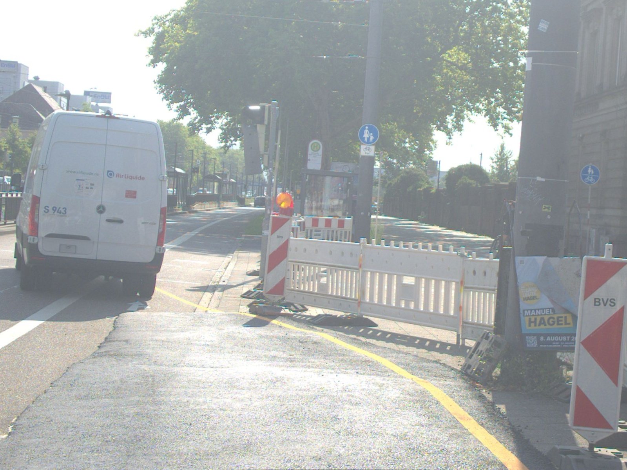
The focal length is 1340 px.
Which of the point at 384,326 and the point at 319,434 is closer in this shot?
the point at 319,434

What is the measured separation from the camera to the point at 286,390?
10650 millimetres

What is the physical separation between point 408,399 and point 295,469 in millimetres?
2678

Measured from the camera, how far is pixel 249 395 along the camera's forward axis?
10494 mm

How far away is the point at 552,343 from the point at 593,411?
3413 millimetres

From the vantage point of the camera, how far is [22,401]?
10.4 m

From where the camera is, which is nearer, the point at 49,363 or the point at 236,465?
the point at 236,465

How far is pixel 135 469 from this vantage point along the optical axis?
777 centimetres

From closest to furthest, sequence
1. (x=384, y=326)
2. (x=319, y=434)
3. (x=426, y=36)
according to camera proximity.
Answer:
(x=319, y=434) → (x=384, y=326) → (x=426, y=36)

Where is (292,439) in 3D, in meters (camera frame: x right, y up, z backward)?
(-0.13, -1.30, -8.57)

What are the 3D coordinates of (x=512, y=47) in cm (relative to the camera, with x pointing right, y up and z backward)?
(861, 807, -5800)

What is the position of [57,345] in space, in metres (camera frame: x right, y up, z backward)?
(-2.64, -1.13, -13.85)

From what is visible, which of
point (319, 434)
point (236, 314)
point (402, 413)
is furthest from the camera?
point (236, 314)

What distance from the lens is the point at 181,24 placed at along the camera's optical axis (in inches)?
2407

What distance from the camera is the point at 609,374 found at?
26.3 ft

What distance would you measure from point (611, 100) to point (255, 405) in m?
35.4

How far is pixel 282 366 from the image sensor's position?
12332 mm

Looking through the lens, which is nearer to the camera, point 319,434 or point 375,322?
point 319,434

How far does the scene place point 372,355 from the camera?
1347cm

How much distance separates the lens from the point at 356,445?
8370 millimetres

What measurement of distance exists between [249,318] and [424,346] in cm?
286

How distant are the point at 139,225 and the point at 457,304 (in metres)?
5.19

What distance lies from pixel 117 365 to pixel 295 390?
104 inches
